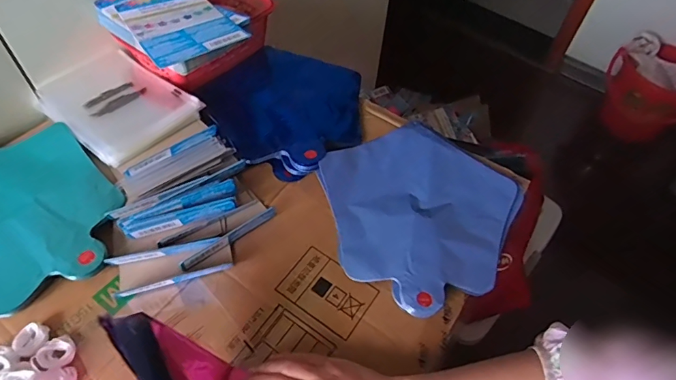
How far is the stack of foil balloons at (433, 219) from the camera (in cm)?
51.7
